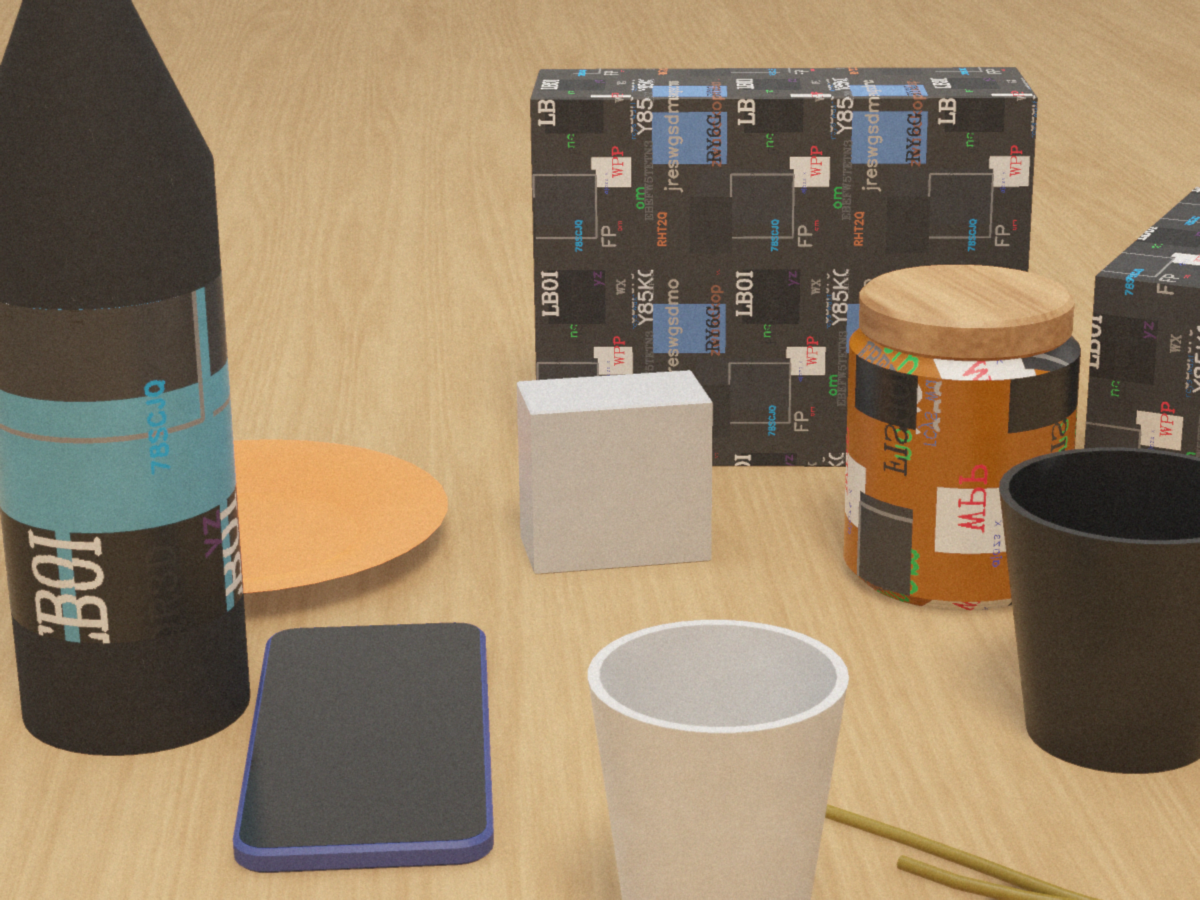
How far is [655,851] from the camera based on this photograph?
0.61 m

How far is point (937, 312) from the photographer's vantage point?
827 mm

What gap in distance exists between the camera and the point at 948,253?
96.3 cm

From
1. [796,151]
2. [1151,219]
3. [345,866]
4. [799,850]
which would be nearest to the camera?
[799,850]

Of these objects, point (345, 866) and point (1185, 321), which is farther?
point (1185, 321)

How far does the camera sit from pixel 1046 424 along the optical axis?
83.3cm

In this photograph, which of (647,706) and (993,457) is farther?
(993,457)

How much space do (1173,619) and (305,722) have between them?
0.906ft

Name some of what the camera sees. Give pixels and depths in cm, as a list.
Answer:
- phone (368, 751): 73.8 cm
- box (761, 225): 96.2 cm

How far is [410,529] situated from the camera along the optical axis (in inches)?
35.51

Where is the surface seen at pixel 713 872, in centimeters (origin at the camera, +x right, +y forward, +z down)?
(3.0, 60.8, 11.0)

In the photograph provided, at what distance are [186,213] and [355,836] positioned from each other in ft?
0.64

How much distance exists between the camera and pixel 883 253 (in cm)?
96.4

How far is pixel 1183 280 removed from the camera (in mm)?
880

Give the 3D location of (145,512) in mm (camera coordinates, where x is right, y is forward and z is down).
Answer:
(-142, 729, 20)

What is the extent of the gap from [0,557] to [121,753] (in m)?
0.19

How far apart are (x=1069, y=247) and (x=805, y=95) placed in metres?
0.43

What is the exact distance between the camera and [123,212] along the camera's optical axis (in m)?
0.70
